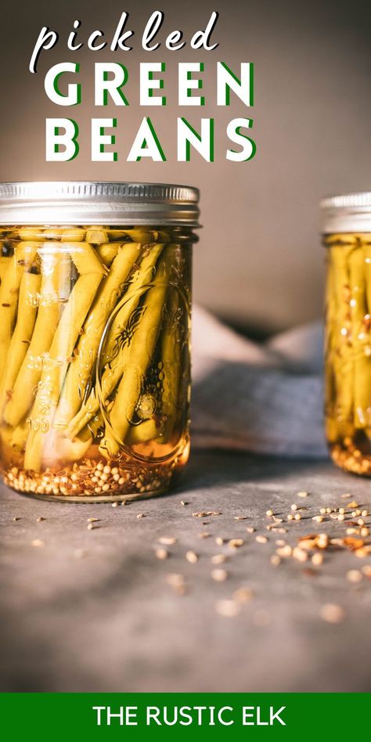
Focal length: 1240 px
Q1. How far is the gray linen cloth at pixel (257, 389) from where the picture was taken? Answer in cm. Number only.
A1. 63.9

